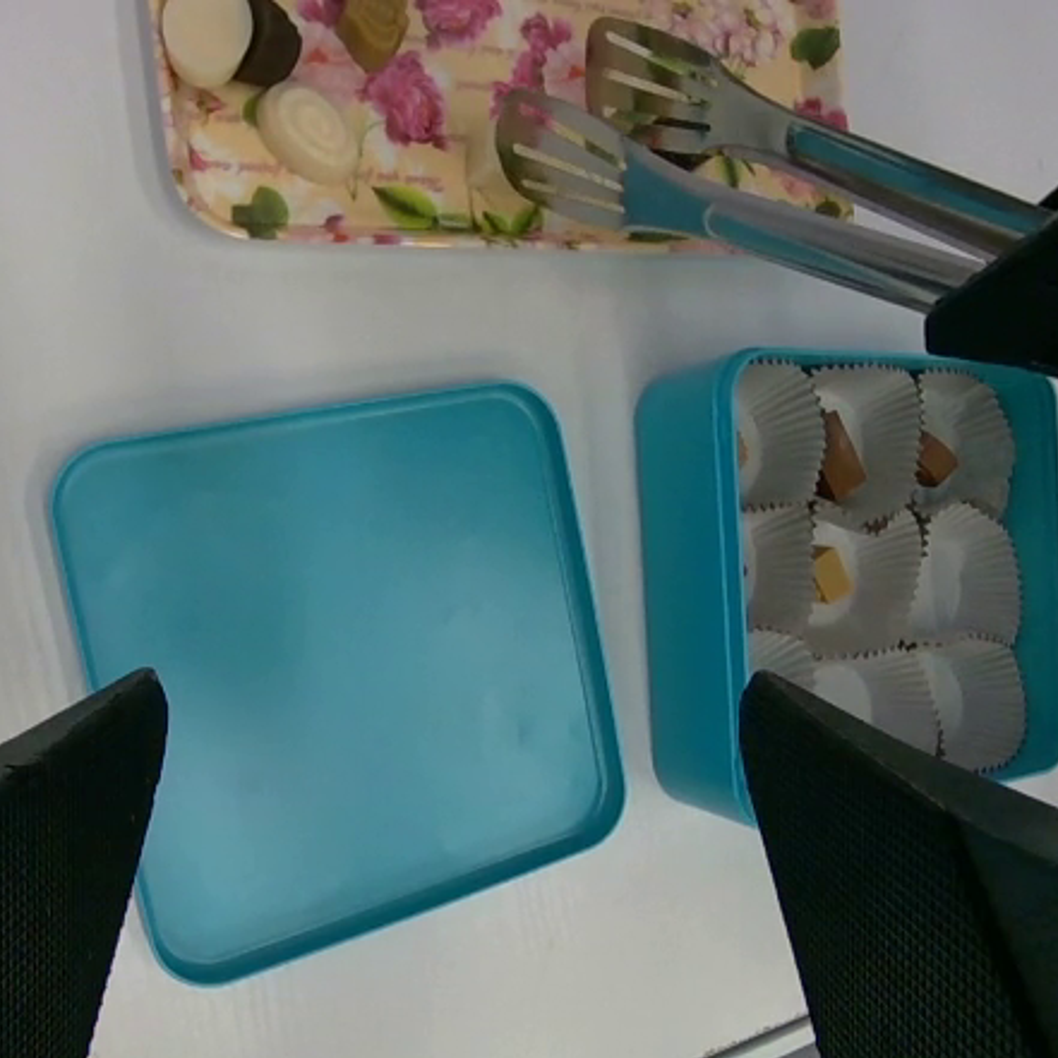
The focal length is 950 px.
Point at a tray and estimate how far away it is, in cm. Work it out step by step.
Position in the image: (351, 586)
Edges: (292, 413), (397, 920)
Size in the image = sqrt((397 - 292)^2 + (920 - 413)^2) = 518 px
Actual size: about 18.8 cm
Depth = focal length * actual size / size in the image = 950 * 18.8 / 518 = 34.5 cm
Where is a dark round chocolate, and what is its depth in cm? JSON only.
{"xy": [269, 58], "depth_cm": 31.7}
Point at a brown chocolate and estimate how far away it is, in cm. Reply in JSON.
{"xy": [840, 478], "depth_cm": 41.6}
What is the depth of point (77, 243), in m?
0.305
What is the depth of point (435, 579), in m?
0.356
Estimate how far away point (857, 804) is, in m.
0.107
